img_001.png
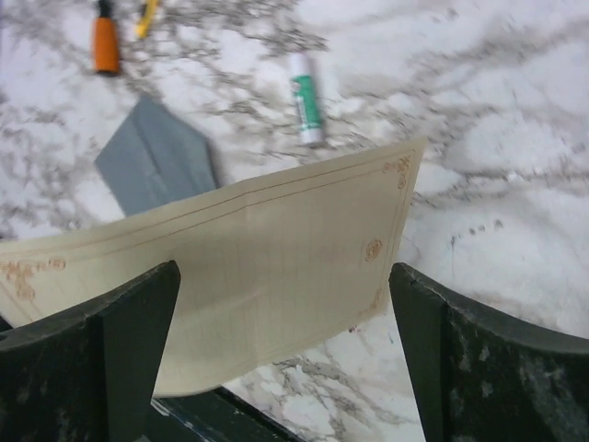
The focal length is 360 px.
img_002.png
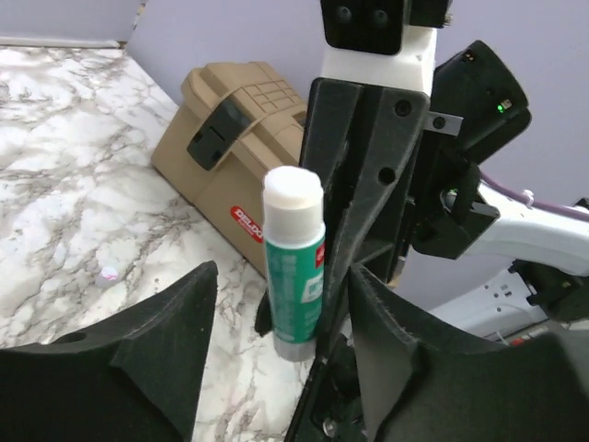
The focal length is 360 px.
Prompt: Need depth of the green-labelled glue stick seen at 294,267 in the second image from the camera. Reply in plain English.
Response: About 11.8 centimeters from the camera.

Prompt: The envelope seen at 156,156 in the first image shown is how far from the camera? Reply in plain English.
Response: 42.9 centimeters.

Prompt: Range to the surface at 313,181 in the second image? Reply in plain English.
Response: 10.6 centimeters from the camera.

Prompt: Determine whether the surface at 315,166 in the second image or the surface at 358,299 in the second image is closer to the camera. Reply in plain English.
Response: The surface at 358,299 in the second image is closer to the camera.

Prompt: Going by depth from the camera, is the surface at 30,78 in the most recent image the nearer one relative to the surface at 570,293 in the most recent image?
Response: No.

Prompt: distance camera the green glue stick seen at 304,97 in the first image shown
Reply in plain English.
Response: I'd say 32.1 centimeters.

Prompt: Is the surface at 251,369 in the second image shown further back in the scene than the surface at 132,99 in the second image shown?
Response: No.

